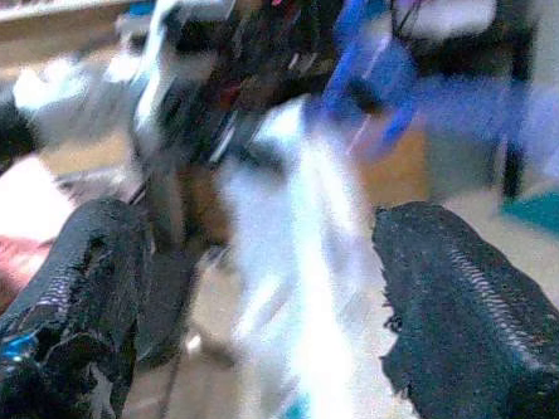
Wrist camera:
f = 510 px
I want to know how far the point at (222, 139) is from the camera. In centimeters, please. 32.4
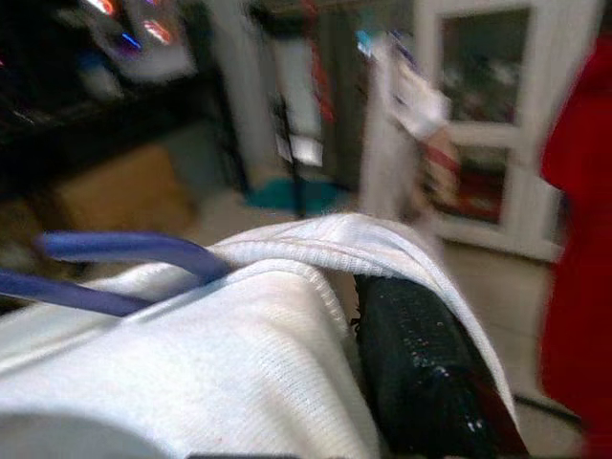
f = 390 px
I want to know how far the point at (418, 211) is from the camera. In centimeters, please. 61.3
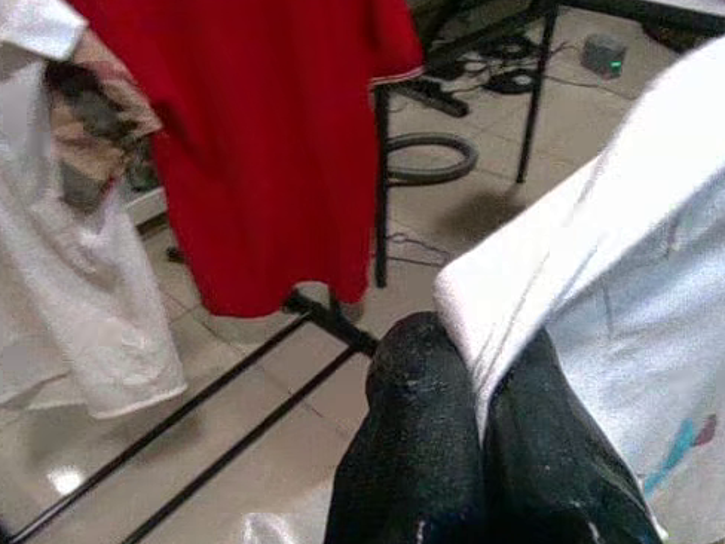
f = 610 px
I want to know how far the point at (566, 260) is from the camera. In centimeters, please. 7.7
